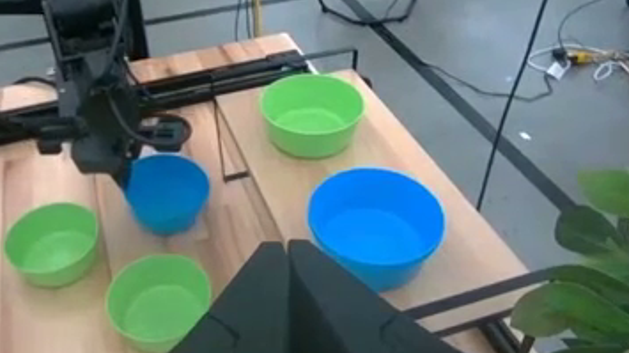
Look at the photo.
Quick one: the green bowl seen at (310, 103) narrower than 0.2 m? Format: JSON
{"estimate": true}
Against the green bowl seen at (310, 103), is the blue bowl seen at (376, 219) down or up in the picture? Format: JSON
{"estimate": "down"}
